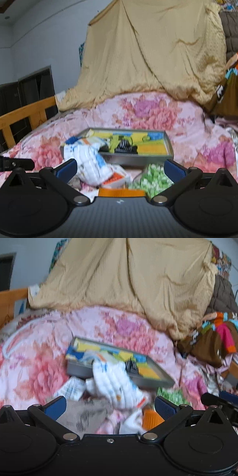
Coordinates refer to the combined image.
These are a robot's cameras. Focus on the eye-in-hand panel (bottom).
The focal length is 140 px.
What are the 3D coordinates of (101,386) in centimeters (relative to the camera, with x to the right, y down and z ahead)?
(-3.8, 6.3, 28.4)

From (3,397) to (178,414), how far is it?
0.272 m

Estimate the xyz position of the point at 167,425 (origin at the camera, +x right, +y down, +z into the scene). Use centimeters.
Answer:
(2.8, 3.8, 6.7)

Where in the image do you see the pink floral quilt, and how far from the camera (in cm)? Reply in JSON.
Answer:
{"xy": [32, 369], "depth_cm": 25.3}

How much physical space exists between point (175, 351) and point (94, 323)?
19.29 inches

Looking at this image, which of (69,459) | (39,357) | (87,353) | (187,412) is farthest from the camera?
(87,353)

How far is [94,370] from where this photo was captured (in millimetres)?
289

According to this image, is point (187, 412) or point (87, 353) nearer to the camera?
point (187, 412)

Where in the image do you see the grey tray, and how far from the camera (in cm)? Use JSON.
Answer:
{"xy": [80, 370], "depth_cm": 33.6}

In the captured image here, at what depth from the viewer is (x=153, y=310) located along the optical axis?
0.786 metres

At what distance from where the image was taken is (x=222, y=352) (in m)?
0.577

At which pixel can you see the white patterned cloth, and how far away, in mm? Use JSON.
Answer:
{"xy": [114, 382], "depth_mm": 294}

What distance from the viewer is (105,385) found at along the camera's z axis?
0.944 feet

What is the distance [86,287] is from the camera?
76.9cm

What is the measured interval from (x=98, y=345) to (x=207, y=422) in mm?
542

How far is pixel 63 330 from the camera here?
470mm

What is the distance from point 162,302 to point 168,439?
3.344ft

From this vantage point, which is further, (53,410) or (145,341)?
(145,341)

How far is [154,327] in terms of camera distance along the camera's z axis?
0.789 metres

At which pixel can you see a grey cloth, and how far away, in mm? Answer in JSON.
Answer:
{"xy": [84, 416], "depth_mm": 224}

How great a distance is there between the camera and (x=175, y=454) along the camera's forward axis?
42mm
